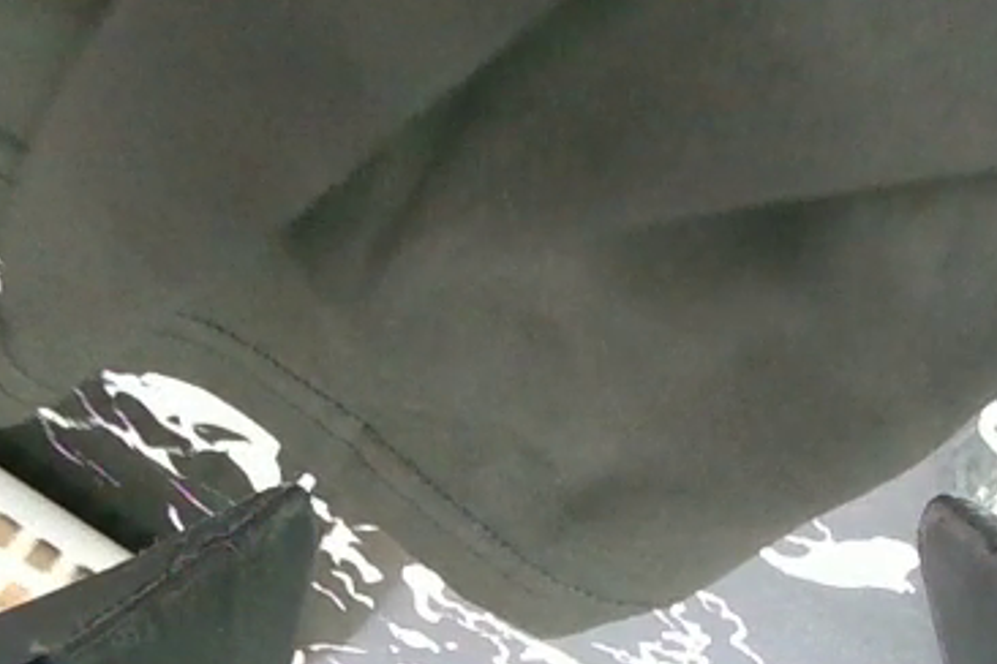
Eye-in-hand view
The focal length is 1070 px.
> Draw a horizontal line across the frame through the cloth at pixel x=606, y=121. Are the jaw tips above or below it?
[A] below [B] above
A
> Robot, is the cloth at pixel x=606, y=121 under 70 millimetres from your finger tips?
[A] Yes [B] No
A
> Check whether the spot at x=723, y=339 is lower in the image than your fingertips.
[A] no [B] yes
A
